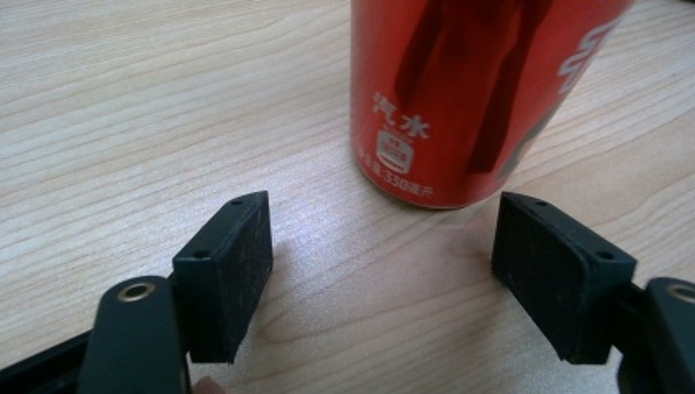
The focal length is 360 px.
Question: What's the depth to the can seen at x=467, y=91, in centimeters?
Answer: Maybe 9.8 cm.

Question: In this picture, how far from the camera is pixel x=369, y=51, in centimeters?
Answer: I'd say 10.6 cm.

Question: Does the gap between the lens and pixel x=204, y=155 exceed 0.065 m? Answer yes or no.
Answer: yes

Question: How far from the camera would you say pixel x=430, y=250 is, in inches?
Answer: Roughly 5.7 in.

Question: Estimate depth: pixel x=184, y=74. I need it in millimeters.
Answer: Maybe 183 mm.

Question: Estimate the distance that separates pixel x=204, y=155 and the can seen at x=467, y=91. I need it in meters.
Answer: Around 0.116 m.

